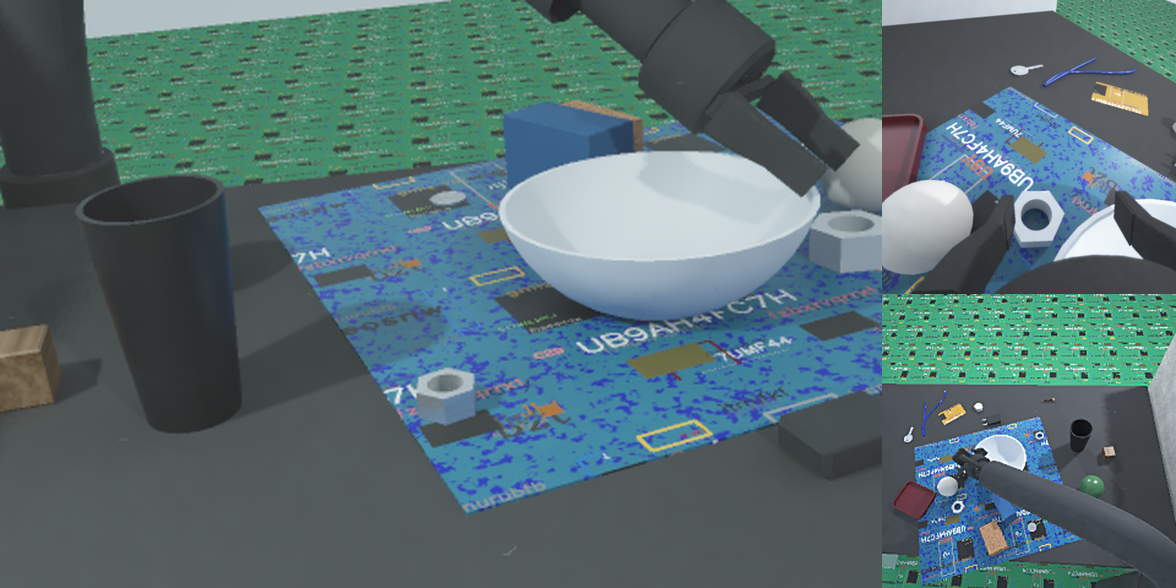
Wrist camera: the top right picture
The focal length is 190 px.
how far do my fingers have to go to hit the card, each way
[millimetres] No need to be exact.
106 mm to the right, 62 mm up and 198 mm forward
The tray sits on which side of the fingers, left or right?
left
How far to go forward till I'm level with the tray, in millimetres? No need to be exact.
74 mm
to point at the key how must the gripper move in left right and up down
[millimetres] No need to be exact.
46 mm to the left and 106 mm up
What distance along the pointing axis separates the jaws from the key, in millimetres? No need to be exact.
227 mm
